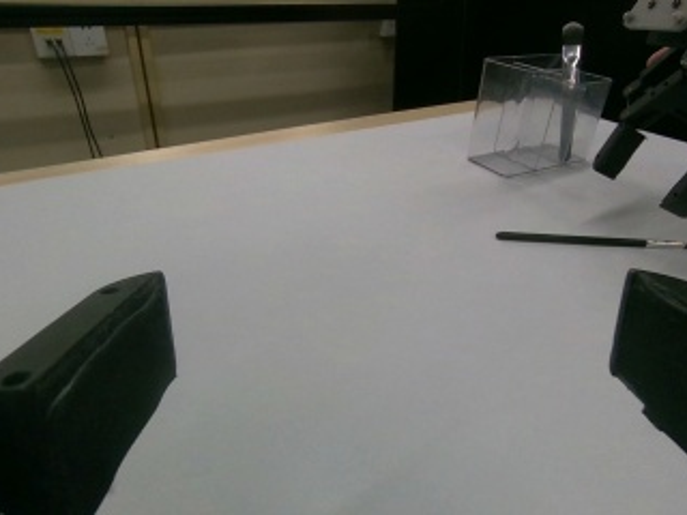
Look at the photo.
(1) Depth comparison between point column 318, row 337 and point column 627, row 89: which is farther? Return JSON.
Solution: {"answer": "point column 627, row 89"}
(2) Depth comparison between point column 647, row 86 and point column 552, row 327: which is farther? Return JSON.
Solution: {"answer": "point column 647, row 86"}
(3) Depth comparison between point column 84, row 492 and point column 522, row 265: which is farther? Return JSON.
Solution: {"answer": "point column 522, row 265"}
(4) Compute the depth of point column 561, row 249 in camera coordinates. Give it in meters. Return JSON.
Solution: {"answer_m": 0.342}
(5) Give the 3D distance separating point column 84, row 492 and point column 552, row 327. Give it in meters. Return JSON.
Solution: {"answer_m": 0.258}
(6) Taking depth into account, what's the distance between point column 627, row 89 and point column 318, row 337 in meters? Return JSON.
Solution: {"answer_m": 0.317}
(7) Could you work out the distance between point column 522, row 265 and point column 647, row 86 in meters? Return JSON.
Solution: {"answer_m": 0.173}
